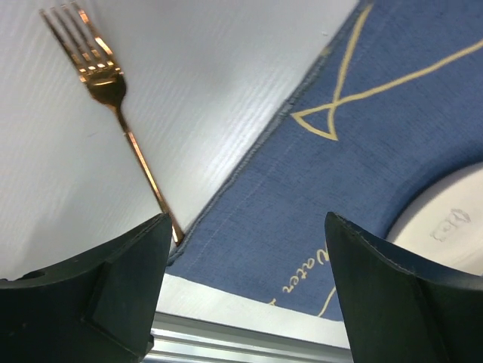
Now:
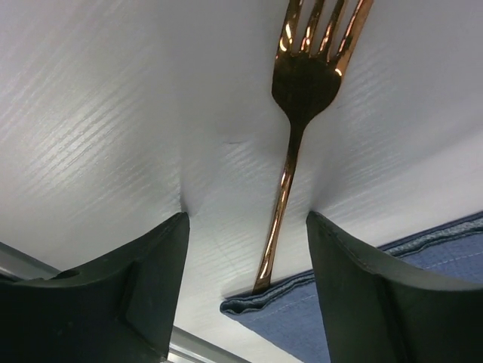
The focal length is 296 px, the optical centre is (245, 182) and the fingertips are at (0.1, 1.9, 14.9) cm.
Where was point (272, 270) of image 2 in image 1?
[175, 219]
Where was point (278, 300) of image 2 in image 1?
[192, 241]
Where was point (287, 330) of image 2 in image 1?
[224, 272]
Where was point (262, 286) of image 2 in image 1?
[179, 237]
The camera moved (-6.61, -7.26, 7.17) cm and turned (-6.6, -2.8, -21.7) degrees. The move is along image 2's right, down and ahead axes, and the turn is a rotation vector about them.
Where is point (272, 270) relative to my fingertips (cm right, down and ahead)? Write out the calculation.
Match in image 1: (175, 219)
Lens distortion: small
Without the rotation = (175, 219) rotated by (6.6, 2.8, 21.7) degrees = (188, 160)
Shift in y = 160 − 270 = -110 px
Pixels from centre = 160 − 182 = -22 px
Depth = (focal length × move down − pixels from centre × move ahead) ÷ shift = (296 × (-7.26) − (-22) × 7.17) ÷ (-110) = (-2148.96 − (-157.74)) ÷ (-110) = -1991.22 ÷ (-110) = 18.1 cm
Right of the camera = (x − centre x) × depth ÷ focal length = (272 − 245) × 18.1 ÷ 296 = 1.7 cm
Down from the camera = (y − centre y) × depth ÷ focal length = (270 − 182) × 18.1 ÷ 296 = 5.4 cm
Offset = (right, down, depth) − fingertips = (1.7, 5.4, 18.1) − (0.1, 1.9, 14.9) = (1.6, 3.5, 3.2) cm
Is that point where the fingertips would close? no
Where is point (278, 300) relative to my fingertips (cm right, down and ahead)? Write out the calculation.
Match in image 1: (192, 241)
Lens distortion: small
Without the rotation = (192, 241) rotated by (6.6, 2.8, 21.7) degrees = (196, 186)
Shift in y = 186 − 300 = -114 px
Pixels from centre = 186 − 182 = 4 px
Depth = (focal length × move down − pixels from centre × move ahead) ÷ shift = (296 × (-7.26) − 4 × 7.17) ÷ (-114) = (-2148.96 − 28.68) ÷ (-114) = -2177.64 ÷ (-114) = 19.1 cm
Right of the camera = (x − centre x) × depth ÷ focal length = (278 − 245) × 19.1 ÷ 296 = 2.1 cm
Down from the camera = (y − centre y) × depth ÷ focal length = (300 − 182) × 19.1 ÷ 296 = 7.6 cm
Offset = (right, down, depth) − fingertips = (2.1, 7.6, 19.1) − (0.1, 1.9, 14.9) = (2.0, 5.7, 4.2) cm
Is that point where the fingertips would close? no
